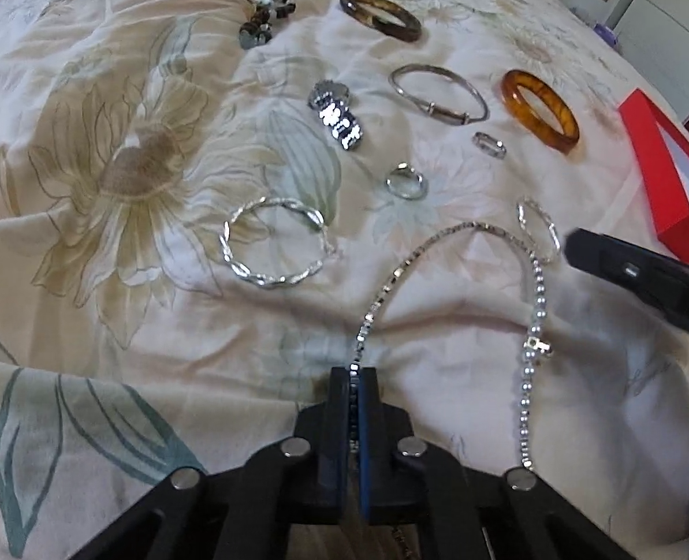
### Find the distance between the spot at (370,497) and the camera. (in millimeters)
Looks like 65 millimeters.

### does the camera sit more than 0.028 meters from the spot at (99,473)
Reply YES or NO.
YES.

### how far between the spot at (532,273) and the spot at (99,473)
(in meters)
I get 0.175 meters.

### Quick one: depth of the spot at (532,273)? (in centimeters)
Depth: 14.0 centimeters.

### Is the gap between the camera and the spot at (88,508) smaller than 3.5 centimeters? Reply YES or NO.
NO.

